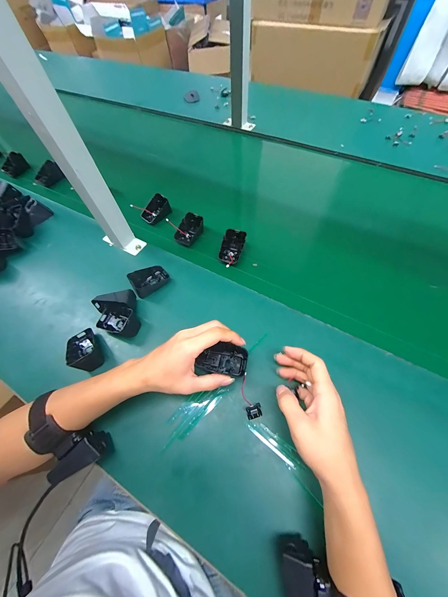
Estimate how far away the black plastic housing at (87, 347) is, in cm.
37.8
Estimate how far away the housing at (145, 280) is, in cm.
45.0
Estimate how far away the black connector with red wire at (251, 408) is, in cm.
33.5
